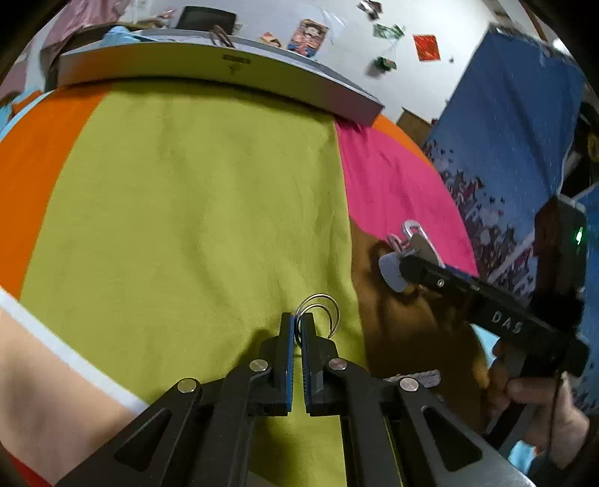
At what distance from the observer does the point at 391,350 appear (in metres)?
0.146

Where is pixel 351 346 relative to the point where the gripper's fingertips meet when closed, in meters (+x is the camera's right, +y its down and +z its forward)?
(0.036, 0.021, 0.010)

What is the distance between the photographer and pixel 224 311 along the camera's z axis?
4.44 inches

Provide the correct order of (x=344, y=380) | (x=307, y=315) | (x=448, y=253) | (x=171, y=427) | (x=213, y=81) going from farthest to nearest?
(x=448, y=253), (x=213, y=81), (x=307, y=315), (x=344, y=380), (x=171, y=427)

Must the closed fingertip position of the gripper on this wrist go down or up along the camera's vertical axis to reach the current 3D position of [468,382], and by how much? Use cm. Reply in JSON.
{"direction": "down", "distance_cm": 7.1}

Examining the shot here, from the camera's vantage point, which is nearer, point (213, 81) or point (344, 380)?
point (344, 380)

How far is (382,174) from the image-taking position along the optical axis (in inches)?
8.66

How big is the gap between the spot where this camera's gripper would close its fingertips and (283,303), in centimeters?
1.2

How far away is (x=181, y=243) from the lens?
0.115 m

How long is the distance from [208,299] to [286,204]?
8.2cm

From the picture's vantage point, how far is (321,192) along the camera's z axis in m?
0.171

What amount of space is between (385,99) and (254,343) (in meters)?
2.512

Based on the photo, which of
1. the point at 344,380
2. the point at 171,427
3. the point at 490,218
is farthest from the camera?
the point at 490,218

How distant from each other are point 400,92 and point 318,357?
8.517ft

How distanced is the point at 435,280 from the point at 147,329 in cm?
17.3

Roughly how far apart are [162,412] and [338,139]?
9.04 inches

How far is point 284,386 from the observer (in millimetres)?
70

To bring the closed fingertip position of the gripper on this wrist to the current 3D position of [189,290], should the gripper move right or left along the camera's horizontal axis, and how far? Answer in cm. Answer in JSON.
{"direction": "left", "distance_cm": 5.4}

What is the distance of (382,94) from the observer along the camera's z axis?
5.643 feet

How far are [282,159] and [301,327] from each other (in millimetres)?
121

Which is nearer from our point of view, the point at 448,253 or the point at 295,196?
the point at 295,196

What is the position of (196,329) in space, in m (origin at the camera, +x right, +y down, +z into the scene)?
(-0.048, 0.033, 0.101)

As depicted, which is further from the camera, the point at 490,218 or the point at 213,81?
the point at 490,218

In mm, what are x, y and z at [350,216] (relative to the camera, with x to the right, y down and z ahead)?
(43, -35, 178)

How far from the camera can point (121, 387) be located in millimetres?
66

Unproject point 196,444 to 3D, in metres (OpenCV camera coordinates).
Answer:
(-0.029, 0.054, 0.046)

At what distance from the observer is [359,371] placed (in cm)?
7.2
